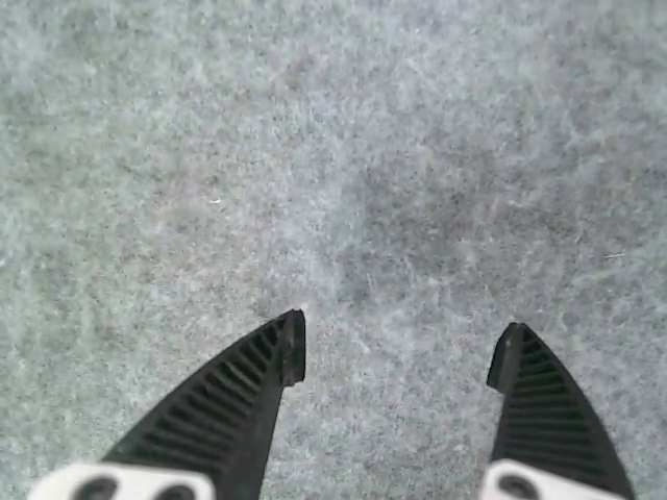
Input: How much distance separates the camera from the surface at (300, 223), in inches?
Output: 6.2 inches
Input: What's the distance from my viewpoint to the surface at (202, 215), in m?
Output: 0.159 metres
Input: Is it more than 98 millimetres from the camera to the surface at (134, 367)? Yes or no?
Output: Yes
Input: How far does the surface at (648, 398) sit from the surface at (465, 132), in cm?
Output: 10.9 centimetres
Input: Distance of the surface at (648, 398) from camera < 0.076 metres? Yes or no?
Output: No
